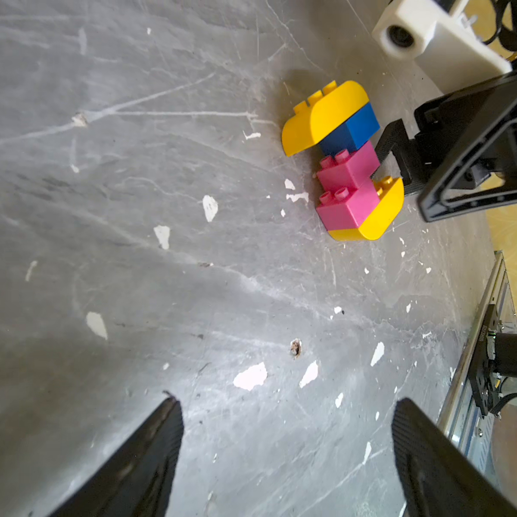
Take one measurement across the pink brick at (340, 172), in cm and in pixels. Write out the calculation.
Real size ≈ 4.4 cm
Opposite edges: (319, 181), (378, 159)
Apparent size = √((378 - 319)² + (181 - 159)²) = 63 px
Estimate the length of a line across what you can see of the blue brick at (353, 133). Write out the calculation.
Real size ≈ 4.1 cm
Opposite edges: (327, 154), (375, 116)
Apparent size = √((375 - 327)² + (154 - 116)²) = 61 px
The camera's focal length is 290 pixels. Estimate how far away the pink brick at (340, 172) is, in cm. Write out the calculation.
Depth = focal length × real size / apparent size = 290 × 4.4 / 63 = 20.3 cm
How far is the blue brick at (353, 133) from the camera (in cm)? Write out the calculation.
Depth = focal length × real size / apparent size = 290 × 4.1 / 61 = 19.5 cm
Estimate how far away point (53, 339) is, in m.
0.102
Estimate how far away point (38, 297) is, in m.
0.101
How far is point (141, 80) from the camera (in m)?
0.136
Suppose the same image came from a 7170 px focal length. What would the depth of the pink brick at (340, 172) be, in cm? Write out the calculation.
Depth = focal length × real size / apparent size = 7170 × 4.4 / 63 = 500.8 cm
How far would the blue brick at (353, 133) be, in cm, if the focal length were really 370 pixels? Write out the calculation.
Depth = focal length × real size / apparent size = 370 × 4.1 / 61 = 24.9 cm
